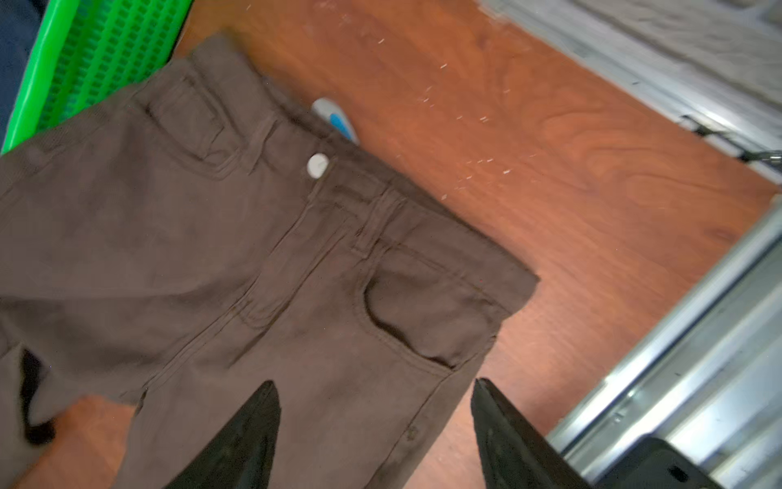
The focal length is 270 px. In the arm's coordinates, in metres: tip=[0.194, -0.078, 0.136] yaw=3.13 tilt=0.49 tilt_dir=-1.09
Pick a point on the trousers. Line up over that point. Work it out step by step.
Trousers: pixel (199, 272)
Where the gripper would land: (420, 311)
Gap right in the picture ≈ -0.203 m
Gap up in the picture ≈ 0.019 m
Picture right, in the arm's axes = (cos(yaw), sin(yaw)) = (cos(3.13), sin(3.13)) = (-1.000, 0.012)
Picture up, in the arm's axes = (-sin(yaw), cos(yaw)) = (-0.012, -1.000)
Move = gap right · picture right + gap up · picture up = -0.203 · (-1.000, 0.012) + 0.019 · (-0.012, -1.000) = (0.203, -0.021) m
Goal = tip + move = (0.194, -0.078) + (0.203, -0.021) = (0.397, -0.099) m
Length of the move = √(0.203² + (-0.021)²) = 0.204 m
Already lined up (within 0.02 m)? 0.204 ≥ 0.02, so no
